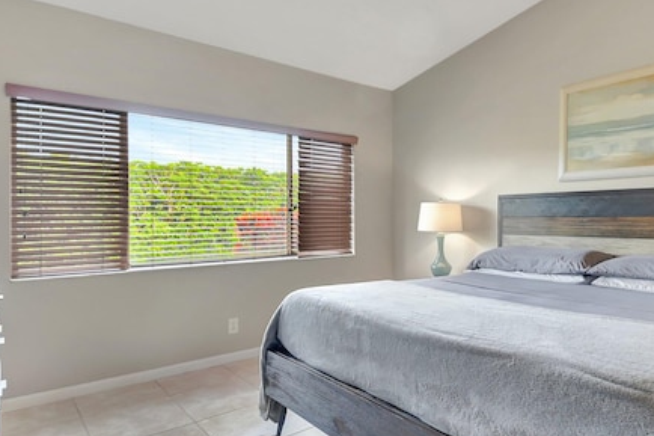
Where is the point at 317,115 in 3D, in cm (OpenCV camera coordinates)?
(-7, -89, 397)

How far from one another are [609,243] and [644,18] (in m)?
1.46

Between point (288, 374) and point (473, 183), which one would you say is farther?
point (473, 183)

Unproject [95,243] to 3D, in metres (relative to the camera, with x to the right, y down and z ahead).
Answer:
(-1.46, 0.17, 3.09)

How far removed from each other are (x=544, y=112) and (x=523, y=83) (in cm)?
31

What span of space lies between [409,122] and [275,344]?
272 cm

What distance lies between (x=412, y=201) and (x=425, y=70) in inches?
48.5

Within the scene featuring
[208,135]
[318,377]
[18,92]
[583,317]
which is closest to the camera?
[583,317]

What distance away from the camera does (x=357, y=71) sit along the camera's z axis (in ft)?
13.1

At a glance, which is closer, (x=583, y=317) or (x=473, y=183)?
(x=583, y=317)

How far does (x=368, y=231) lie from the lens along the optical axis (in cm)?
434

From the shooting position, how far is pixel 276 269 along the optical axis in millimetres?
3801

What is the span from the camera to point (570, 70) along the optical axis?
3.07m

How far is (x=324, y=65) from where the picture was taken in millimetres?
3834

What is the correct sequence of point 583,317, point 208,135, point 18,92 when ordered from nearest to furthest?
1. point 583,317
2. point 18,92
3. point 208,135

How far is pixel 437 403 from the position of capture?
4.77ft

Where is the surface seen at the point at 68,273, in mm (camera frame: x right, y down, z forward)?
(-1588, 349, 3019)

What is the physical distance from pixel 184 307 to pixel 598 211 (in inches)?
117

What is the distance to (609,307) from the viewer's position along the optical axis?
1.91 metres

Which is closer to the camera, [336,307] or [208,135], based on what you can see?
[336,307]

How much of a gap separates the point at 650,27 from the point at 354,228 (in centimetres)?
272

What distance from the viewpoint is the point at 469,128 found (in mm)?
3790

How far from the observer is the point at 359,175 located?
14.1 ft
